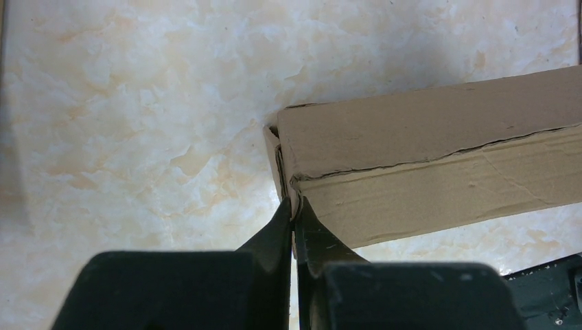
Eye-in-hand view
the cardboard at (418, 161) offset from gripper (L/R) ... Right: 2.5 inches.
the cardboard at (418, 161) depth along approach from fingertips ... 0.7 inches.
